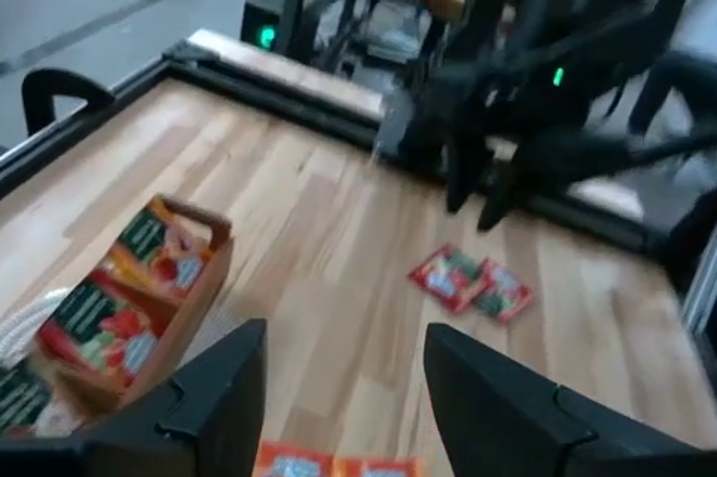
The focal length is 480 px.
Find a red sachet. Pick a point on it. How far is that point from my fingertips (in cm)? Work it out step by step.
Where the fingertips would meet: at (357, 346), depth ≈ 11.0 cm
Red sachet: at (449, 275), depth ≈ 51.5 cm
Ahead = object depth − fingertip depth = 51.5 − 11.0 = 40.5 cm
Right of the fingertips ≈ 13.6 cm
Down from the fingertips ≈ -0.5 cm
Distance = √(ahead² + right² + down²) = √(40.5² + 13.6² + (-0.5)²) = 42.7 cm
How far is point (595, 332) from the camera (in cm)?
51.7
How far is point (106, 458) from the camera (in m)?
0.036
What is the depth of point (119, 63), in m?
2.331
